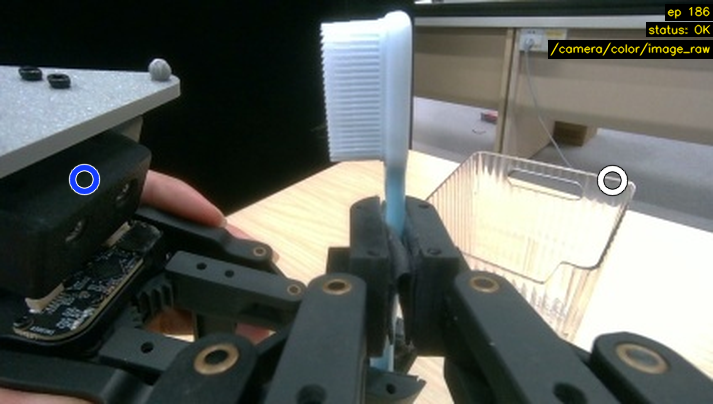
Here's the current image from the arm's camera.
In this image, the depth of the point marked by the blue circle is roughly 10 centimetres.
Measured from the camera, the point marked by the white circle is 24 centimetres away.
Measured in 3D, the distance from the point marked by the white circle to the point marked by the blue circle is 28 centimetres.
